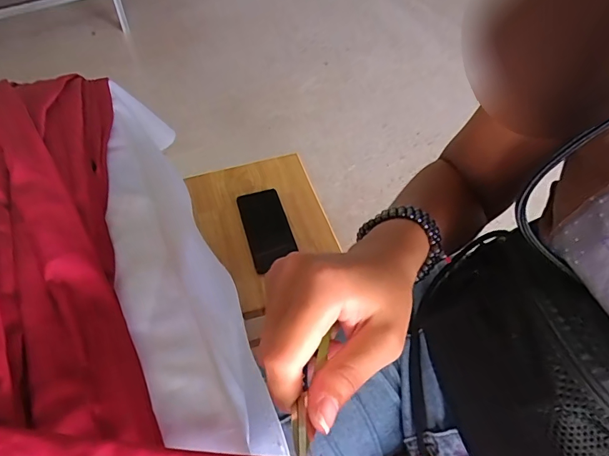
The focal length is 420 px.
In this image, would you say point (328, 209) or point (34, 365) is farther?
point (328, 209)

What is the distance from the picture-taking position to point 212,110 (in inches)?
57.06

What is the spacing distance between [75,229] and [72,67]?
2.120m

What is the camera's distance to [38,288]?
0.250 m

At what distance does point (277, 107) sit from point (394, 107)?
435mm

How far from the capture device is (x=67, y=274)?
0.258 meters

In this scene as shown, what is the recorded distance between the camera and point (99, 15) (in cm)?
183.9

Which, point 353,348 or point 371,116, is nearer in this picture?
point 353,348

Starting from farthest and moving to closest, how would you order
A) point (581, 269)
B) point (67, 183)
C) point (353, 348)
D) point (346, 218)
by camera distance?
point (346, 218)
point (67, 183)
point (581, 269)
point (353, 348)

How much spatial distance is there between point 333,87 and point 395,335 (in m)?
1.555

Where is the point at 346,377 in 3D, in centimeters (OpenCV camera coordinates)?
(1.9, 7.0, 19.8)

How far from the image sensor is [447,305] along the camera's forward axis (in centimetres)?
33.8

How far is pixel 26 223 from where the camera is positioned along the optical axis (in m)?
0.272

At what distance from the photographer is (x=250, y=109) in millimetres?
1483

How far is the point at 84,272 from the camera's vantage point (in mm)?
264

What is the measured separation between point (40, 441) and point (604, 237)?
303 mm

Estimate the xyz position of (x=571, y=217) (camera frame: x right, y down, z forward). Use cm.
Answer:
(15.9, -0.6, 26.6)

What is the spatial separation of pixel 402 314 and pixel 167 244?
203 mm

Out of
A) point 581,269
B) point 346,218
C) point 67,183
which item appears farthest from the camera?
point 346,218

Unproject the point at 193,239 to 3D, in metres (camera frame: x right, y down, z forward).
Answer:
(-0.104, 0.010, 0.381)

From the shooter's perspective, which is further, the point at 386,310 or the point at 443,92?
the point at 443,92

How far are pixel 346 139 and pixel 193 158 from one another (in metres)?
0.532

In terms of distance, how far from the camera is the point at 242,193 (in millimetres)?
763
